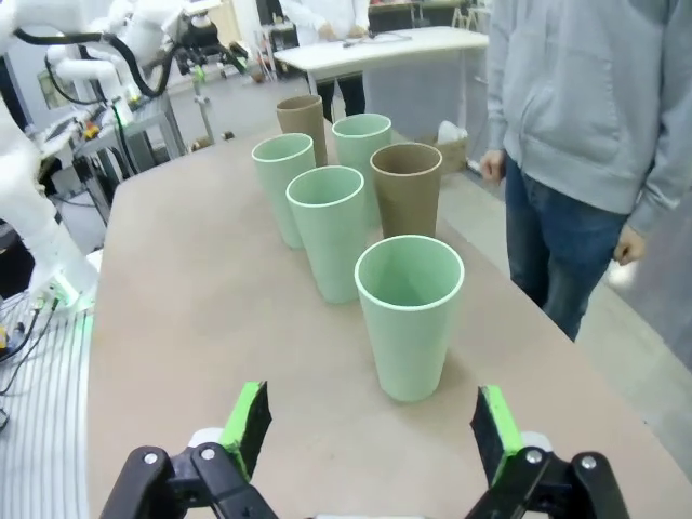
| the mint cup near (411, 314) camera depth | 11 inches |
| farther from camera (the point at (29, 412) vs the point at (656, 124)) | the point at (29, 412) |
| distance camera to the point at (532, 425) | 14 inches |
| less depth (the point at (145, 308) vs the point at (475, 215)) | the point at (145, 308) |
